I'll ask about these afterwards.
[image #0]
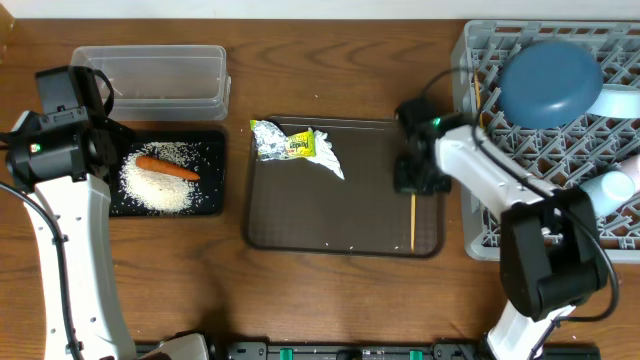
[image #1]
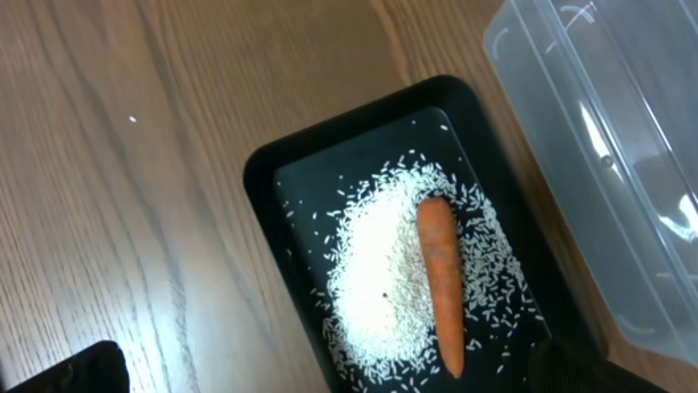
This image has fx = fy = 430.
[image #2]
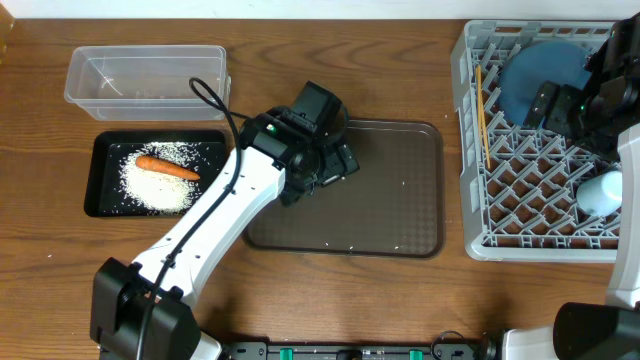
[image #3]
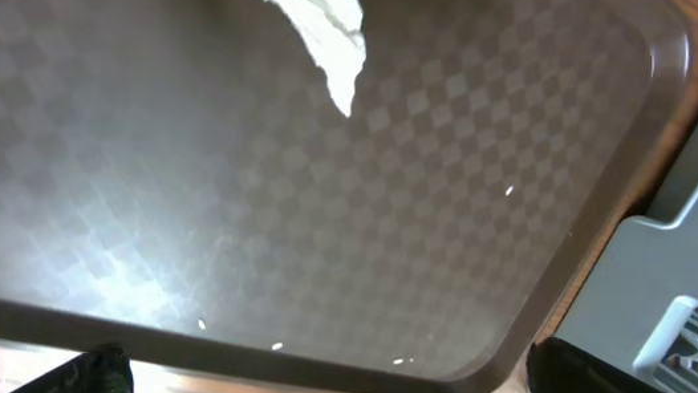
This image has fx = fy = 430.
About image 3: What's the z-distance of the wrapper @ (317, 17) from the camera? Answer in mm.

Approx. 192 mm

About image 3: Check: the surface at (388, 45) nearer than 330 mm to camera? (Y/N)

Y

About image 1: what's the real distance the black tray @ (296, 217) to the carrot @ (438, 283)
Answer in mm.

Approx. 121 mm

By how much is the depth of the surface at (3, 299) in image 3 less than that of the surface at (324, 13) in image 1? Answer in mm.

179 mm

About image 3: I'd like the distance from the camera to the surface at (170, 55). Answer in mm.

Approx. 192 mm

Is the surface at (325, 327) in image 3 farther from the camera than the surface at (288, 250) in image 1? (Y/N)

N

